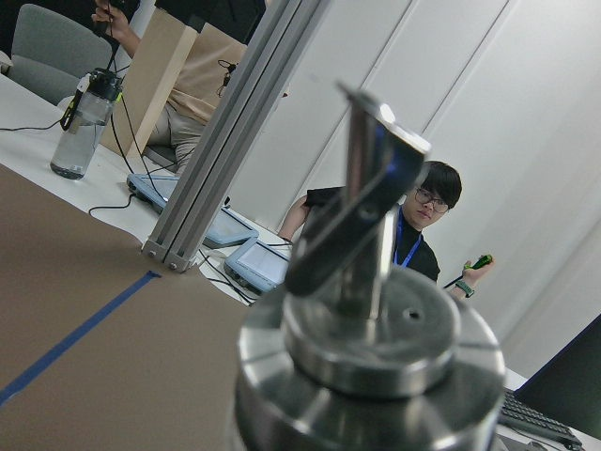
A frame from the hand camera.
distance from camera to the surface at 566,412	74.4 cm
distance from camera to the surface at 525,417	100.4 cm
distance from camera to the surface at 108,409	35.0 cm
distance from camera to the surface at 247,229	112.5 cm
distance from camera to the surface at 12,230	48.6 cm
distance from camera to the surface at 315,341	14.7 cm
